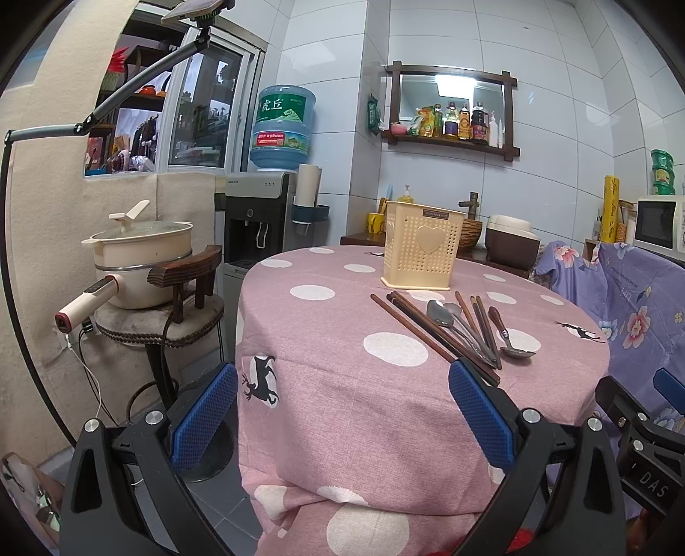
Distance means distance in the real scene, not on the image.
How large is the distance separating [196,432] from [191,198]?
3.557 ft

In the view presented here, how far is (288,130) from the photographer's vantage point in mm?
921

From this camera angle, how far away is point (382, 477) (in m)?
0.164

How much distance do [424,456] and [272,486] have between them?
0.601 feet

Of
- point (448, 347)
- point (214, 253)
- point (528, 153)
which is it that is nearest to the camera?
point (448, 347)

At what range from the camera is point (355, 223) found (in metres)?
1.237

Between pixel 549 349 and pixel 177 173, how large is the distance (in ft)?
3.918

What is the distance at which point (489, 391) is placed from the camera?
79mm

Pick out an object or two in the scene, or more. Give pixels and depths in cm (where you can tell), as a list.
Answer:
- cream perforated utensil holder (422,250): 45.7 cm
- water dispenser (266,222)
- wooden-handled spoon (517,353): 25.3 cm
- round pink polka-dot table (326,355): 24.8 cm
- cream electric pot (141,256): 42.6 cm

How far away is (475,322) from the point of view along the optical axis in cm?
35.2

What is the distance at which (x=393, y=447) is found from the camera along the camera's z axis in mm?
175

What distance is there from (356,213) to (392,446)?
1153mm

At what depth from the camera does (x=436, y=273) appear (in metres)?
0.476

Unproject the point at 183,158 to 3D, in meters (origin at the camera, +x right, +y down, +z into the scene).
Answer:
(-0.667, -0.538, 0.852)

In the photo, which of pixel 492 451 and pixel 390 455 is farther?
pixel 390 455

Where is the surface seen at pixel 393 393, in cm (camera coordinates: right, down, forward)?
(4.1, 8.8, 20.2)

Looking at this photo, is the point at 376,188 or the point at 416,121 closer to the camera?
the point at 416,121

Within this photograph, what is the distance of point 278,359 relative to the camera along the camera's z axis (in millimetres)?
251
